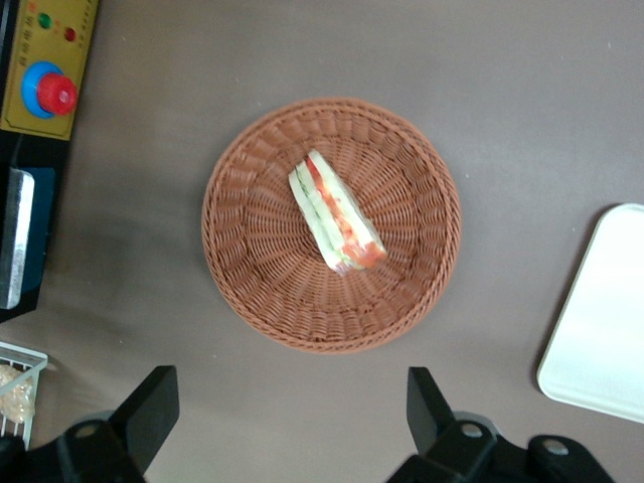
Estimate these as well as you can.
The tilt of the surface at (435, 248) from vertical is 29°.
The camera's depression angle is 79°.
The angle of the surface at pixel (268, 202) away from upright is 87°.
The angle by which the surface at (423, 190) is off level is 62°.
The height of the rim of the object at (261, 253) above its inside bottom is 44 mm.
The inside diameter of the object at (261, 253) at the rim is 275 mm.
